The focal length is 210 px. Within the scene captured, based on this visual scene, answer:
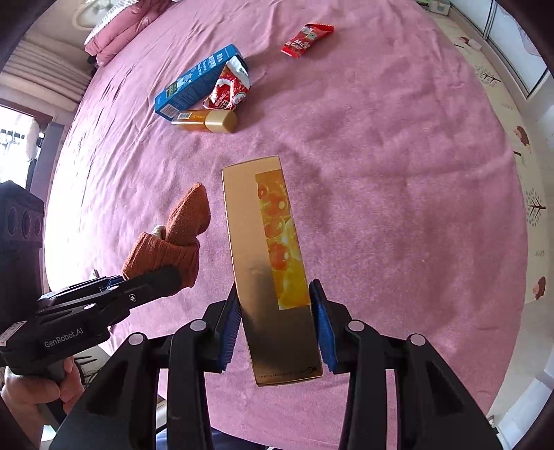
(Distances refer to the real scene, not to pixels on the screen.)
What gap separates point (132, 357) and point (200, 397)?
3.0 centimetres

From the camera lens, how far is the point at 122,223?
1.133 ft

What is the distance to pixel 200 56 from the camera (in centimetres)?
32.7

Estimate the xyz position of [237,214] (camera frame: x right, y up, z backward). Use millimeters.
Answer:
(-20, 9, -111)

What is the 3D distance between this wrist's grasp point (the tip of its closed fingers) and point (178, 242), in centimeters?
7.2

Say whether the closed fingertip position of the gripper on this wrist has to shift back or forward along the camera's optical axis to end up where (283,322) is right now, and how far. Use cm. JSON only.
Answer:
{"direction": "back", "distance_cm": 3.3}

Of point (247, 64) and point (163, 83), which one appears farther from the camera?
point (163, 83)

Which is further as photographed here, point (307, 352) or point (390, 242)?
point (390, 242)

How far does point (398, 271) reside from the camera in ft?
0.603

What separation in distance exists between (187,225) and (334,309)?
4.01 inches

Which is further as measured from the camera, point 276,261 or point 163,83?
point 163,83

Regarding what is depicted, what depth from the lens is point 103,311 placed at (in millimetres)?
78

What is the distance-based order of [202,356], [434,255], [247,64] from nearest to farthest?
[202,356]
[434,255]
[247,64]

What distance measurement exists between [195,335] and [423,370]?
84 mm

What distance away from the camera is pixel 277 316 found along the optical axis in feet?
0.317

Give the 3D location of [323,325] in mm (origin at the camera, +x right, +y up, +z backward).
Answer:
(21, -41, -85)

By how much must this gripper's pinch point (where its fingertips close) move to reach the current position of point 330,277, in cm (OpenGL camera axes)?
(5.5, -0.8, -7.7)

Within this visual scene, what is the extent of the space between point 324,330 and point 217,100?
1.042ft

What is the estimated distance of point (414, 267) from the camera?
17.8 centimetres

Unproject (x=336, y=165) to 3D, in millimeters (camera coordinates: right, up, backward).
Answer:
(66, 73, -217)

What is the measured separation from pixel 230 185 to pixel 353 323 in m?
0.094

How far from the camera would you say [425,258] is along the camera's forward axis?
0.577 feet

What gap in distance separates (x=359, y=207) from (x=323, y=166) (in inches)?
2.37

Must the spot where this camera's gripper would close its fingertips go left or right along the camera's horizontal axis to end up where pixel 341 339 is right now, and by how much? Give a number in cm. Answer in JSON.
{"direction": "right", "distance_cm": 2.4}

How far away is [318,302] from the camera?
0.318 feet

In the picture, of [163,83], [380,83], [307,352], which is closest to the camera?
[307,352]

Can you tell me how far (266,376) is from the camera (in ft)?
0.295
